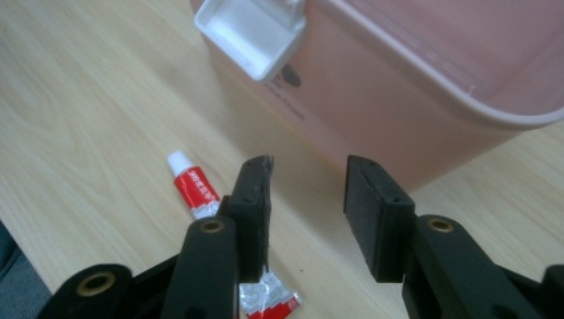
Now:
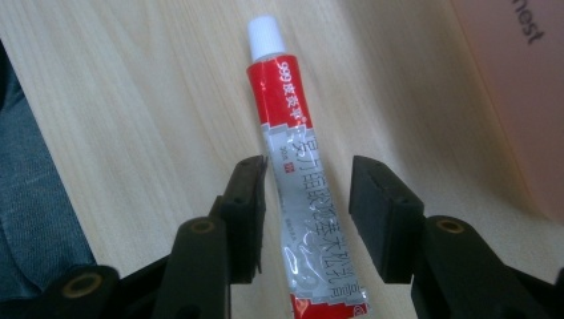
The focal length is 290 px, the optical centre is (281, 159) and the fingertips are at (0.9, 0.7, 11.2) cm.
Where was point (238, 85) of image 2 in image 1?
[173, 195]
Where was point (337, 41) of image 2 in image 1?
[223, 150]
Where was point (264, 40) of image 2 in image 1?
[178, 164]
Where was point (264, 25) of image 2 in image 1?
[176, 156]
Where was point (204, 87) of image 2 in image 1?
[152, 204]
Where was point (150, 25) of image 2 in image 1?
[109, 179]
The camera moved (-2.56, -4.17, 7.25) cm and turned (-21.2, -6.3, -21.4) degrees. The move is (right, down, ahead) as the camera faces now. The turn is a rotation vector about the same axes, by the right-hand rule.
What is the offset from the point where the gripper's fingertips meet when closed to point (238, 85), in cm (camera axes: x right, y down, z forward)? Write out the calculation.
Match in image 1: (173, 195)
Lens distortion: small
With the camera's turn undone = (173, 195) rotated by (21.2, 6.3, 21.4) degrees = (218, 52)
Shift in y = 52 - 85 = -33 px
Pixels from centre = 52 - 159 = -107 px
Depth = (focal length * move down - pixels from centre * move ahead) / shift = (290 * (-4.17) - (-107) * 7.25) / (-33) = (-1209.3 - (-775.75)) / (-33) = -433.55 / (-33) = 13.1 cm
Right of the camera = (x - centre x) * depth / focal length = (238 - 281) * 13.1 / 290 = -1.9 cm
Down from the camera = (y - centre y) * depth / focal length = (85 - 159) * 13.1 / 290 = -3.3 cm
From the fingertips = (right, down, depth) - fingertips = (-1.9, -3.3, 13.1) - (0.9, 0.7, 11.2) = (-2.8, -4.0, 1.9) cm
Between the fingers? no
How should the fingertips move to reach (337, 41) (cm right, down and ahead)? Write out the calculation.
Match in image 1: (223, 150)
Lens distortion: small
With the camera's turn undone = (223, 150) rotated by (21.2, 6.3, 21.4) degrees = (280, 23)
Shift in x = 280 - 337 = -57 px
Pixels from centre = 280 - 281 = -1 px
Depth = (focal length * move right - pixels from centre * move ahead) / shift = (290 * (-2.56) - (-1) * 7.25) / (-57) = (-742.4 - (-7.25)) / (-57) = -735.15 / (-57) = 12.9 cm
Right of the camera = (x - centre x) * depth / focal length = (337 - 281) * 12.9 / 290 = 2.5 cm
Down from the camera = (y - centre y) * depth / focal length = (41 - 159) * 12.9 / 290 = -5.2 cm
From the fingertips = (right, down, depth) - fingertips = (2.5, -5.2, 12.9) - (0.9, 0.7, 11.2) = (1.6, -5.9, 1.7) cm
Between the fingers? no
